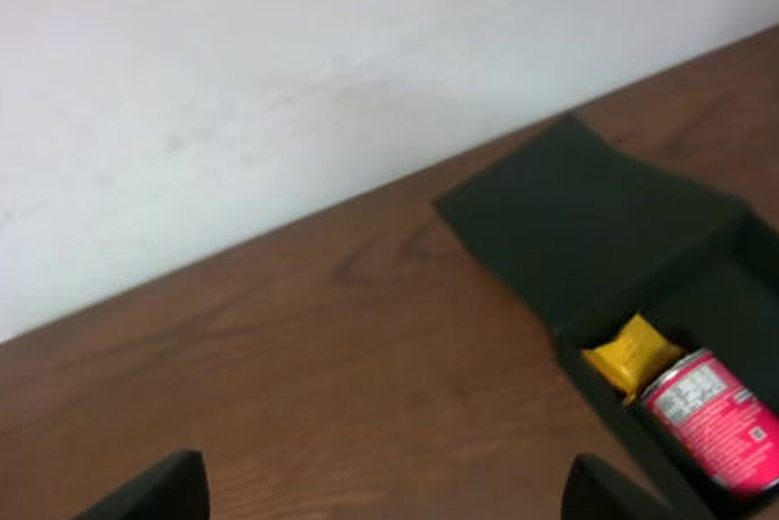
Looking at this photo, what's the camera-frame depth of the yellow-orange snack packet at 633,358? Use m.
roughly 0.486 m
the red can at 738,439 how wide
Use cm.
roughly 6.3 cm
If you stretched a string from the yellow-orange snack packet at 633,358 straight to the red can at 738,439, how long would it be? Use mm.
roughly 105 mm
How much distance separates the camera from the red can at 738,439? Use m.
roughly 0.401 m
